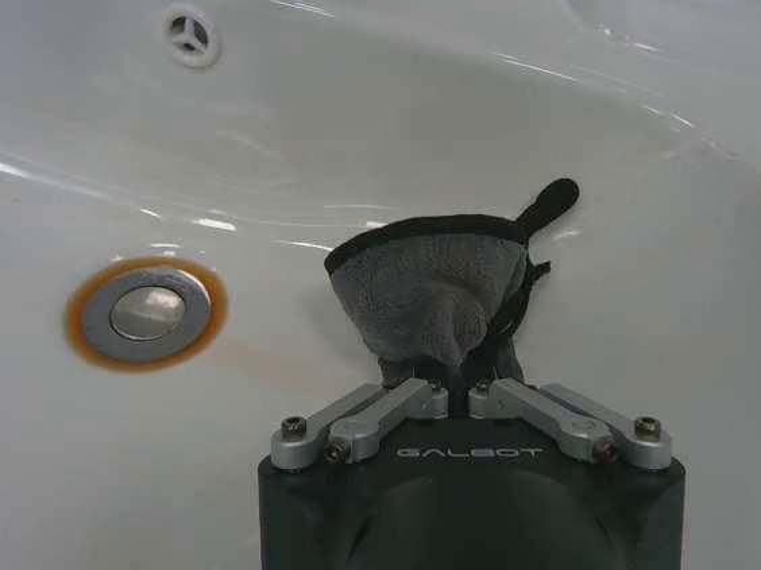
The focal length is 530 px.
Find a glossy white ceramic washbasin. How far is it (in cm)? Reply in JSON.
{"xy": [648, 88], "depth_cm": 24.8}
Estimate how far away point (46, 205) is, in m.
0.274
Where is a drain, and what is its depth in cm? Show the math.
Position in the image: (146, 311)
Opposite edges: (82, 315), (209, 315)
Size in pixels = 209 - 82 = 127 px
True size ≈ 5.9 cm
Distance = focal length × true size / size in pixels = 530 × 5.9 / 127 = 24.6 cm
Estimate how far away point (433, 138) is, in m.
0.260
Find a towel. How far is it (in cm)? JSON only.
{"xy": [425, 287], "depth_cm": 20.7}
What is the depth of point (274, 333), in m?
0.263
